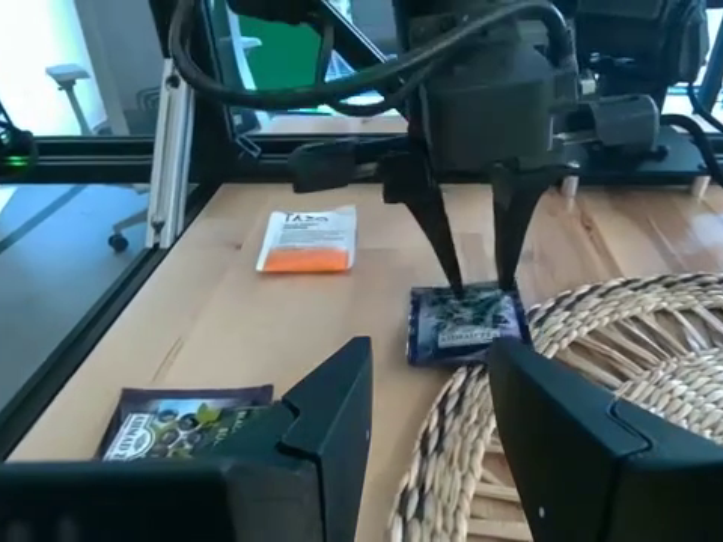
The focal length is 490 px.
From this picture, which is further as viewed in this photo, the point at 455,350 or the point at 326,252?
the point at 326,252

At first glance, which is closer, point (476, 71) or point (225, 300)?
point (476, 71)

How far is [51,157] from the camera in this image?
46.3cm

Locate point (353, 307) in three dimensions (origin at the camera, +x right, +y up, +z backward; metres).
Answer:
(-0.005, -0.023, -0.310)

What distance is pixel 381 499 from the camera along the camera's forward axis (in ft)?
0.671

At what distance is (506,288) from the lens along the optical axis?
28.1cm

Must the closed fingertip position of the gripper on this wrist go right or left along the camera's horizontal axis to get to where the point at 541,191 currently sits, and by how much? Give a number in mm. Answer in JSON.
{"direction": "right", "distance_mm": 75}

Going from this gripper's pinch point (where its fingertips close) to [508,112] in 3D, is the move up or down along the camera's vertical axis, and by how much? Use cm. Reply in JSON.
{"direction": "up", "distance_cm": 8.0}

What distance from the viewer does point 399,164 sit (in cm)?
24.1

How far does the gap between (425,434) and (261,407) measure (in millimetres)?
81

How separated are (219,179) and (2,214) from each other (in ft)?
6.470

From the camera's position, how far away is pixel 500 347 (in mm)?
97

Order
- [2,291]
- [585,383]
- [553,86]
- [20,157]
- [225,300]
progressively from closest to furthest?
[585,383], [553,86], [225,300], [20,157], [2,291]

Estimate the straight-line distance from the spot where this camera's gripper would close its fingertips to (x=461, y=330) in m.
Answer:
0.154

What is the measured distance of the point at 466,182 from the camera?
43.1 cm

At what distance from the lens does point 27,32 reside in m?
1.700

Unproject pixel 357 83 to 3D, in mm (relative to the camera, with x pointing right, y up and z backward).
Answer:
(-1, 67, -173)

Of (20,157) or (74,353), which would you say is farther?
(20,157)

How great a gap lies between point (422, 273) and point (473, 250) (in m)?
0.046

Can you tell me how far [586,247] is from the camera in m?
0.343

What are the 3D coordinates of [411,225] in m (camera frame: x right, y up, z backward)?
(0.040, 0.036, -0.384)

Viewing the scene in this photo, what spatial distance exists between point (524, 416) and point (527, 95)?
0.455 feet

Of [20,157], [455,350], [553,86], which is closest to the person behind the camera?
[553,86]

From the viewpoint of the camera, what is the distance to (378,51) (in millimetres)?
363

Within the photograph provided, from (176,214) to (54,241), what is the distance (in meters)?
1.720

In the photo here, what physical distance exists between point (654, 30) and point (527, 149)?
0.746 feet

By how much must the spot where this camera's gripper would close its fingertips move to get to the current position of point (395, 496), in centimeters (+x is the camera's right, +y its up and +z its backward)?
(-0.3, -7.6, -9.6)
